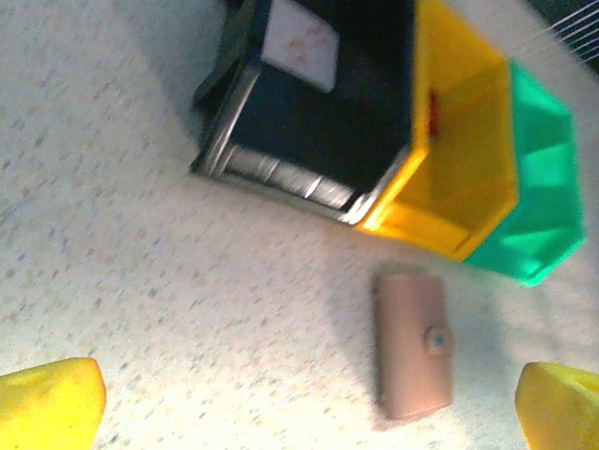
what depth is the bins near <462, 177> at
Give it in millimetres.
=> The depth is 362 millimetres.
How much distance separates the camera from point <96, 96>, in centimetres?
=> Roughly 23.5 centimetres from the viewpoint.
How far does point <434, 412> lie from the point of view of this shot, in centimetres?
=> I'd estimate 34.1 centimetres.
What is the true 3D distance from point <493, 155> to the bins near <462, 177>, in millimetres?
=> The distance is about 31 millimetres.
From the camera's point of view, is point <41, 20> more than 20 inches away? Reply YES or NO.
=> NO
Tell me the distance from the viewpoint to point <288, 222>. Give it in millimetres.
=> It's roughly 294 millimetres from the lens.
